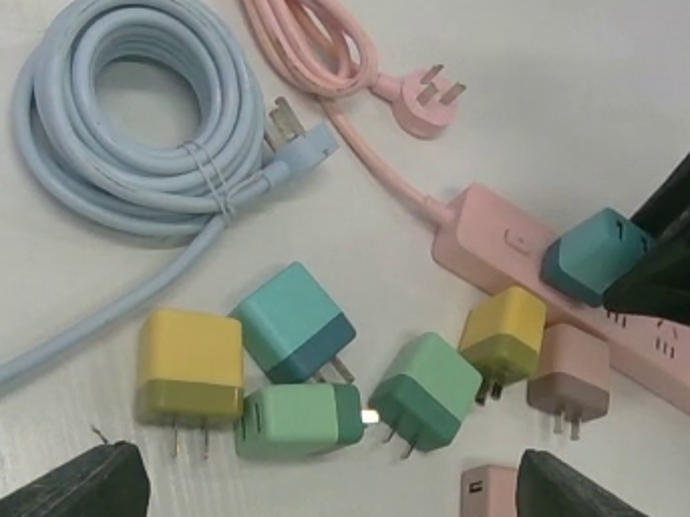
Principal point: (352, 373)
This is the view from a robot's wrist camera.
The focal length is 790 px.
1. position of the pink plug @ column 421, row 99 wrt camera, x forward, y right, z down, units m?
(0.441, 0.039, -0.154)
